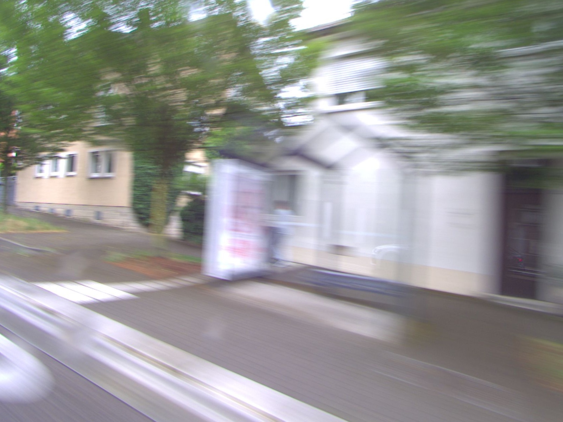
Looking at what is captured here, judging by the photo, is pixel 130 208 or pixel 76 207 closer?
pixel 130 208

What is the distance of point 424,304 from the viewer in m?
6.64

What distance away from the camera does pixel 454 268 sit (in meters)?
7.79

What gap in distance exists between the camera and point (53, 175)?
58.0 ft

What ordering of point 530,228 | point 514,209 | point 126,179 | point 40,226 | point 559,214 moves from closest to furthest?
point 559,214 → point 514,209 → point 530,228 → point 40,226 → point 126,179

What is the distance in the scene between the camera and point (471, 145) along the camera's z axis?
4.09 metres

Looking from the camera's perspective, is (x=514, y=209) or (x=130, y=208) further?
(x=130, y=208)

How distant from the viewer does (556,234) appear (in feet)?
22.4

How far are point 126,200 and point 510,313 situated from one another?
43.3ft

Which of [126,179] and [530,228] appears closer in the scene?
[530,228]

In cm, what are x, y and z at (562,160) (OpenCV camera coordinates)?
(551, -96, 682)

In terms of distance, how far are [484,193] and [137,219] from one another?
12288mm

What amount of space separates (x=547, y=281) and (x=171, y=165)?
8.21m

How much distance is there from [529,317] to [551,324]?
384 millimetres

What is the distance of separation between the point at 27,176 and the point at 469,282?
2161 cm

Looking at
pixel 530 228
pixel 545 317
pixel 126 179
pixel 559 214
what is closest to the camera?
pixel 545 317

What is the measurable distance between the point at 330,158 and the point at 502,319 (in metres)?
5.38

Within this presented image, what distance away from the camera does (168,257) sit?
8039mm

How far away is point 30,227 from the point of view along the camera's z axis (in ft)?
37.5

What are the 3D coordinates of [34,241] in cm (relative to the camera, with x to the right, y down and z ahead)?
(-685, 83, 963)

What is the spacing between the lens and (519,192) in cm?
729

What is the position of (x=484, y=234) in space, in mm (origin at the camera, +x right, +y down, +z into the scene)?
(4417, 485, 7544)

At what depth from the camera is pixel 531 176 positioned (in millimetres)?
8709
